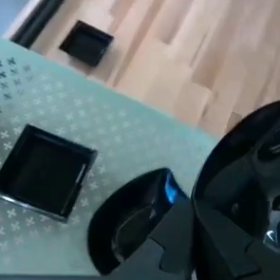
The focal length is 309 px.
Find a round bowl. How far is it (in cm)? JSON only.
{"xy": [133, 221], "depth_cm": 24.0}
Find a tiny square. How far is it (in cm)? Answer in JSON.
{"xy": [43, 171], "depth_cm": 24.6}
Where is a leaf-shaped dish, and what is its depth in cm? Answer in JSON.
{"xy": [269, 179], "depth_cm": 12.3}
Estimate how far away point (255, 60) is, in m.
0.528
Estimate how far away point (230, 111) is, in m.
0.487
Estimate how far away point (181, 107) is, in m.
0.473
